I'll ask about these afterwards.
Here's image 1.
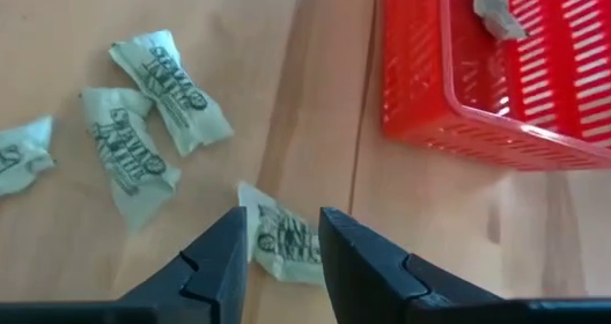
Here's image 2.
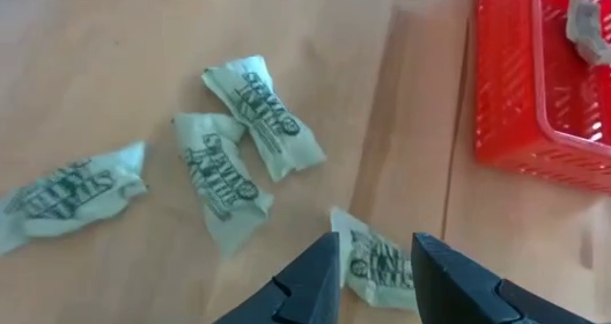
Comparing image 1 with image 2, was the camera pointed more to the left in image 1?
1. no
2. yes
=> 1
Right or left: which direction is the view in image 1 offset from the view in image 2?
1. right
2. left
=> 1
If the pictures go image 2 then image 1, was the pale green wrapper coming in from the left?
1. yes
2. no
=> 2
